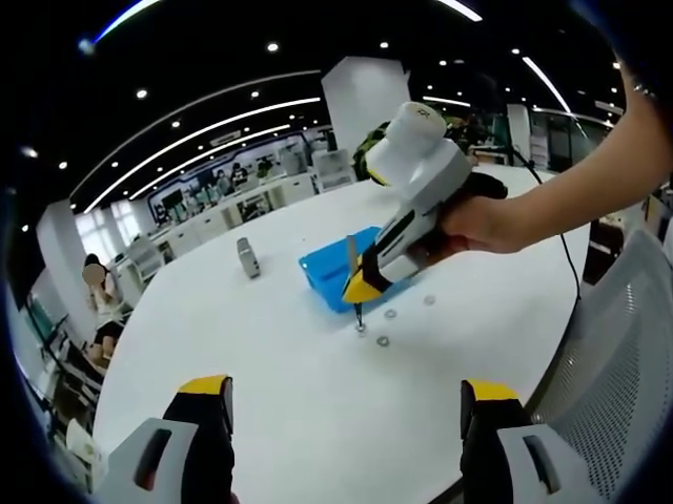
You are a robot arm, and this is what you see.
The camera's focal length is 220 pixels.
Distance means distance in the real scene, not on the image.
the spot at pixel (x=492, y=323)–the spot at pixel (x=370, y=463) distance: 210 mm
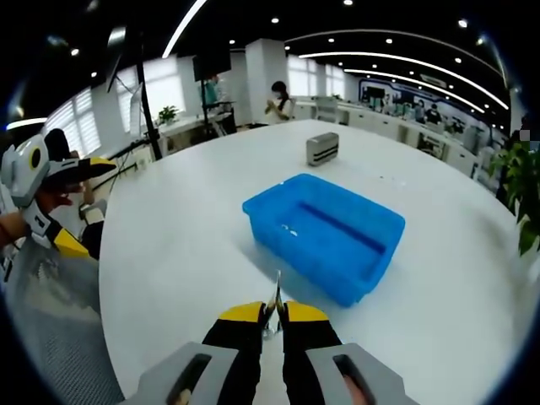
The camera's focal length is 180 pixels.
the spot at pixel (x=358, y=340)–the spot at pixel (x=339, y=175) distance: 329 mm
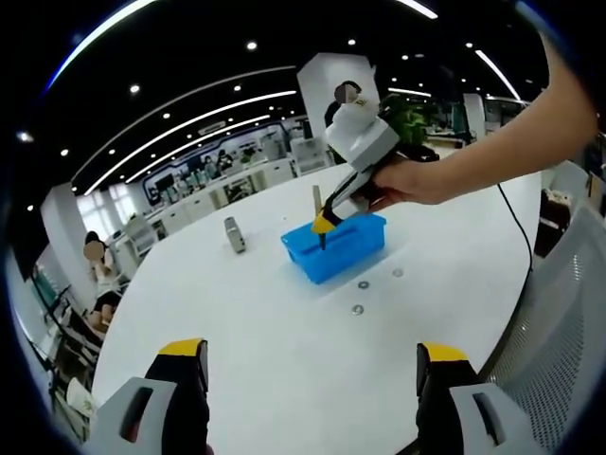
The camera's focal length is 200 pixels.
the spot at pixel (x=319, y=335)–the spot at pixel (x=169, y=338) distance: 283 mm
